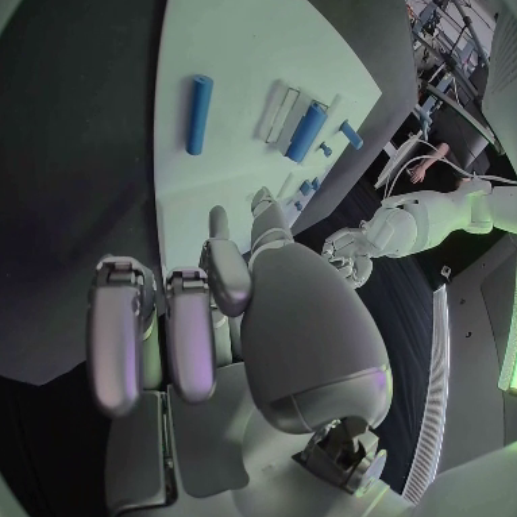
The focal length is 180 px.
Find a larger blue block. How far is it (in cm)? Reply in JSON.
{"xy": [307, 132], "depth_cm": 18.2}
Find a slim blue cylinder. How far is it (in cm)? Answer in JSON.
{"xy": [199, 114], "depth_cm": 10.8}
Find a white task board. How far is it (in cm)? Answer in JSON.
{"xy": [253, 53], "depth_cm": 10.7}
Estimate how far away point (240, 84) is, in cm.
12.4
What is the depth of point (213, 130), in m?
0.144
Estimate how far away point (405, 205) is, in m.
0.331
